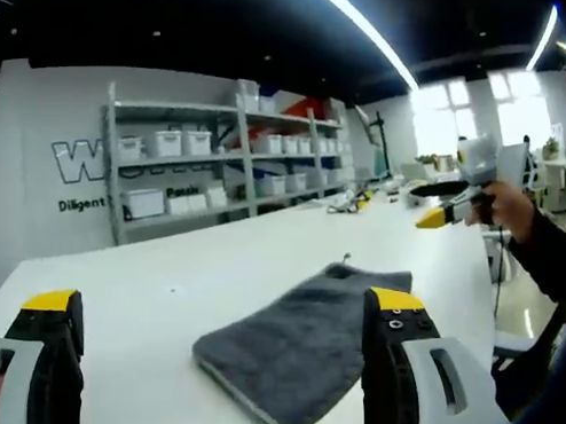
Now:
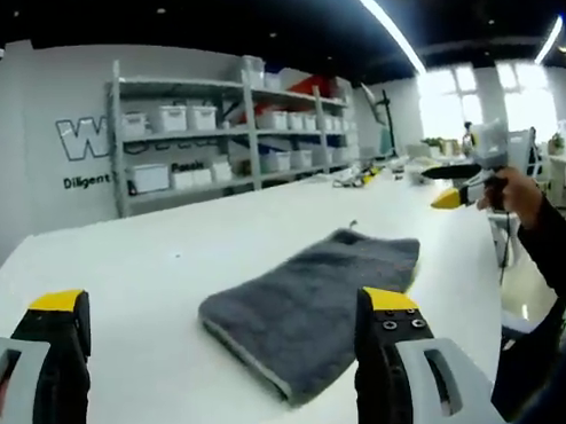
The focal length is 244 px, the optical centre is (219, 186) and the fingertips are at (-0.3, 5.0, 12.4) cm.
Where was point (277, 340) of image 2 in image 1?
[270, 381]
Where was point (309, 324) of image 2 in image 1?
[302, 364]
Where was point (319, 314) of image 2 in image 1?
[311, 354]
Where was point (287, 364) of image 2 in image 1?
[278, 403]
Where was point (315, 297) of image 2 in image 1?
[309, 336]
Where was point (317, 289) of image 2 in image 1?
[312, 328]
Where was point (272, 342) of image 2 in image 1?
[264, 382]
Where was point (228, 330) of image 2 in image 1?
[221, 370]
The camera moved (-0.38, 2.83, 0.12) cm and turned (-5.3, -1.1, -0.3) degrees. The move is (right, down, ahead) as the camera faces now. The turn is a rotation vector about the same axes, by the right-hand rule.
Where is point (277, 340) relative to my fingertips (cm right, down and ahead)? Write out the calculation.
In image 1: (270, 381)
Lens distortion: too large to triangulate
Depth by eye ~ 19.7 cm
Right of the camera ~ 5.7 cm
Down from the camera ~ 15.0 cm
Offset = (right, down, depth) - fingertips = (5.7, 15.0, 19.7) - (-0.3, 5.0, 12.4) = (6.0, 10.0, 7.3) cm
Between the fingers? no
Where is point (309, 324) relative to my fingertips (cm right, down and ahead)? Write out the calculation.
In image 1: (302, 364)
Lens distortion: too large to triangulate
Depth by eye ~ 21.1 cm
Right of the camera ~ 9.4 cm
Down from the camera ~ 14.4 cm
Offset = (right, down, depth) - fingertips = (9.4, 14.4, 21.1) - (-0.3, 5.0, 12.4) = (9.7, 9.4, 8.7) cm
Between the fingers? no
